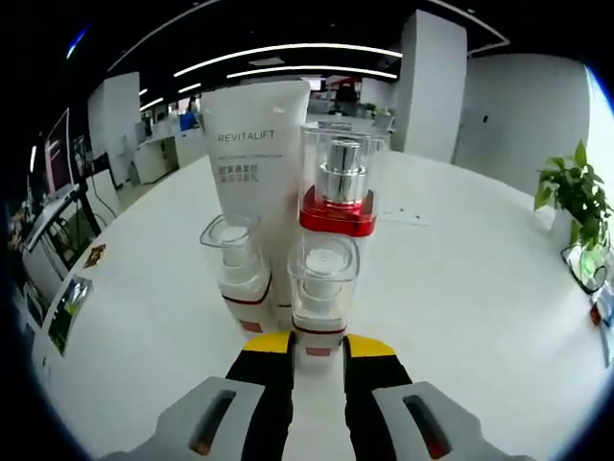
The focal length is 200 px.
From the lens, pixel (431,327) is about 0.176 m away.
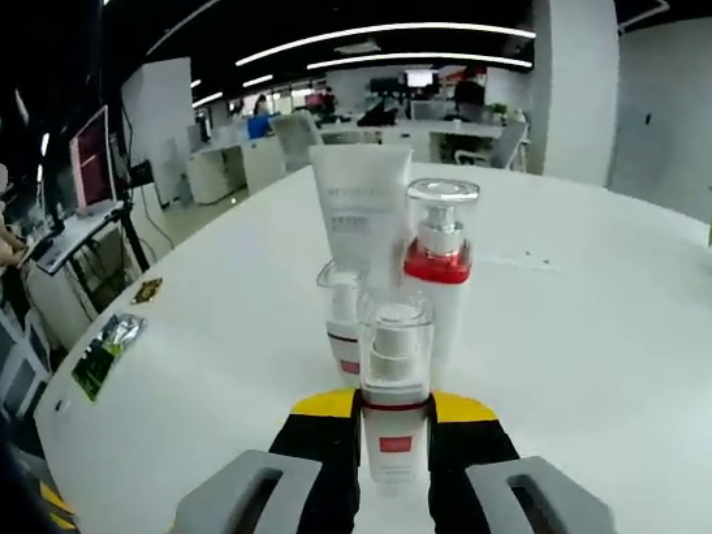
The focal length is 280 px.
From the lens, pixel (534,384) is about 0.192 m away.
